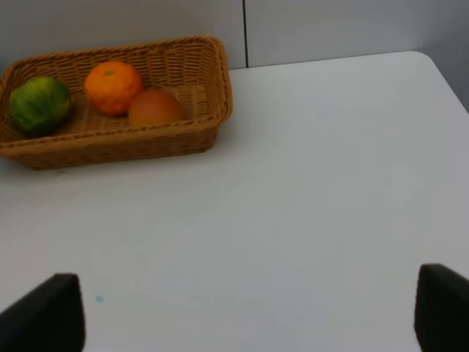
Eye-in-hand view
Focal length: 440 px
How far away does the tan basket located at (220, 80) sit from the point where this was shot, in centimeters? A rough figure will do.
55 cm

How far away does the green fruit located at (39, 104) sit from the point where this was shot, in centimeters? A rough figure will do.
53 cm

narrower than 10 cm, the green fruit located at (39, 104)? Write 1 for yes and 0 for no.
1

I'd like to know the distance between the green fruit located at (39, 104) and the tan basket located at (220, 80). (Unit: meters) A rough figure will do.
0.22 m

